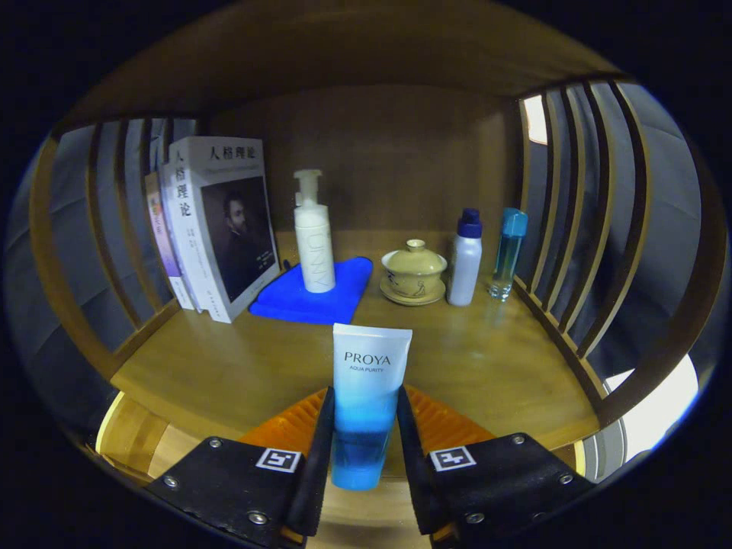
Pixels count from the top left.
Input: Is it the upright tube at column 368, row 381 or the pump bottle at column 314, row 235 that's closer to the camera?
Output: upright tube
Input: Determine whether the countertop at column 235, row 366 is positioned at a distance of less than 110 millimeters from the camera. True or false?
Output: false
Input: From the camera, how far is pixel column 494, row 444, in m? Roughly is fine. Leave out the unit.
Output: 0.06
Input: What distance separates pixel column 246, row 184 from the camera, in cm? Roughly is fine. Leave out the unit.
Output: 30
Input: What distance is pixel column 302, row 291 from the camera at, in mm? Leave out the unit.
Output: 324
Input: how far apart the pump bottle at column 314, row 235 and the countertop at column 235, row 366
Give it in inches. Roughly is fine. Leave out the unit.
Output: 8
